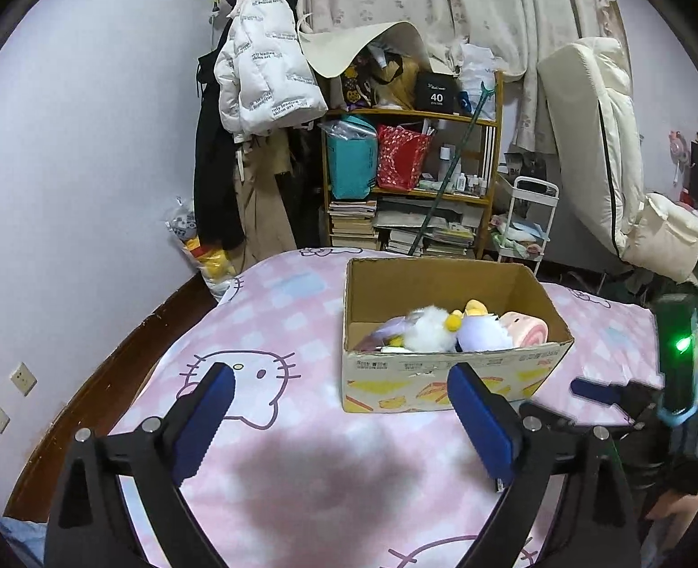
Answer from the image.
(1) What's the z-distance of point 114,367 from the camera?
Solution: Its depth is about 29.8 inches.
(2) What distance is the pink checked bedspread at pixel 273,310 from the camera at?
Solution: That's 17.4 inches.
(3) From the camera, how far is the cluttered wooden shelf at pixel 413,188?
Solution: I'd say 41.4 inches.
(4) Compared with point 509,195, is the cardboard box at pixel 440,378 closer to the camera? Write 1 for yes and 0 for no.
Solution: 1
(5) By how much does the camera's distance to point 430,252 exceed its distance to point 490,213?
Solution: Looks like 7.1 inches.
